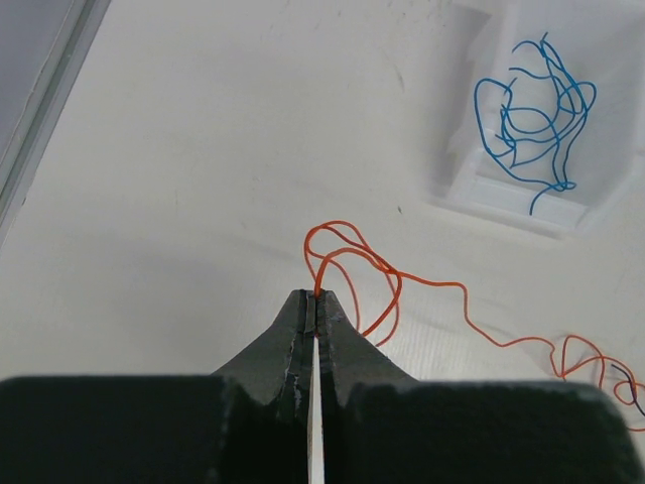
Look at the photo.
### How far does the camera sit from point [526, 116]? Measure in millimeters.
389mm

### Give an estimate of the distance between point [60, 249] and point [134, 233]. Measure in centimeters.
5.9cm

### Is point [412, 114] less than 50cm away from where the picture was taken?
Yes

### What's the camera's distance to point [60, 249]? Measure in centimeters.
34.6cm

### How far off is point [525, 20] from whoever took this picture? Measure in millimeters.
365mm

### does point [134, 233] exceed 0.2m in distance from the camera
Yes

